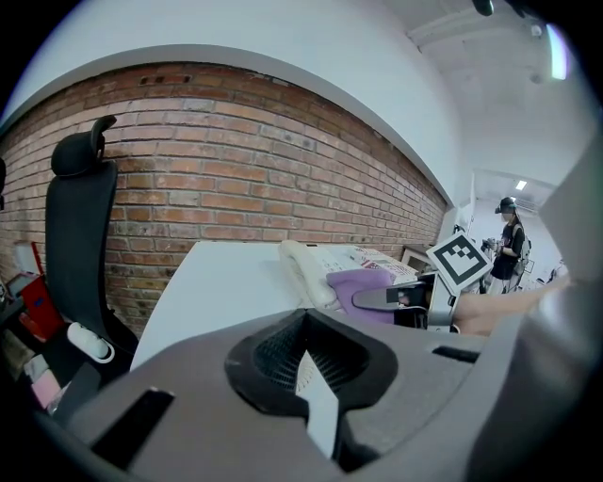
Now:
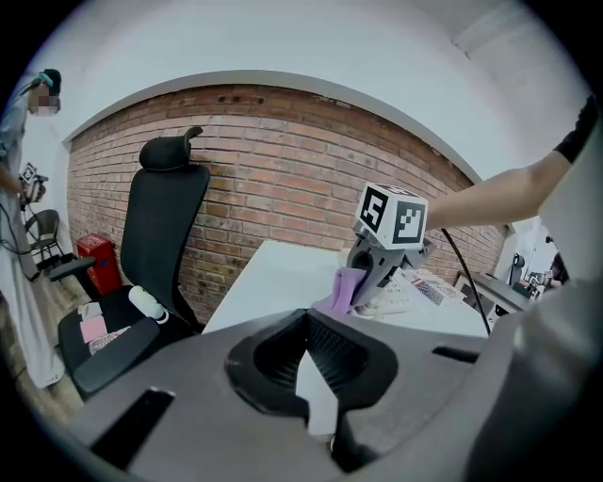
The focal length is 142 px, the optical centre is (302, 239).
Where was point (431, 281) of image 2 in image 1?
[380, 261]
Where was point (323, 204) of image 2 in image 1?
[259, 193]
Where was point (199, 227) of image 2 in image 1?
[122, 238]
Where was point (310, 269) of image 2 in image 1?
[249, 269]
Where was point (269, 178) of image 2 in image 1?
[194, 167]
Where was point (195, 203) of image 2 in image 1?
[105, 209]
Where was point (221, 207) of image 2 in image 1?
[142, 209]
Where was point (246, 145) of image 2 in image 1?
[166, 131]
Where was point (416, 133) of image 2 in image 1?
[358, 114]
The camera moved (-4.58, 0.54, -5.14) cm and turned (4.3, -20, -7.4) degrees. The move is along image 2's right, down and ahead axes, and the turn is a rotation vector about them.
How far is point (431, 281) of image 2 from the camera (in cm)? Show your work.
Same point in image 1: (380, 261)
Lens distortion: too large to triangulate
Depth ≈ 41.8 cm
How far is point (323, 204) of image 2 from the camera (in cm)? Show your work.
Same point in image 1: (259, 193)
Lens distortion: small
Corrected for the turn = (259, 193) rotated by (-4.3, 20, 7.4) degrees = (315, 204)
Parallax in x = 315 − 323 = -8 px, too small to triangulate
Depth ≈ 61.9 cm
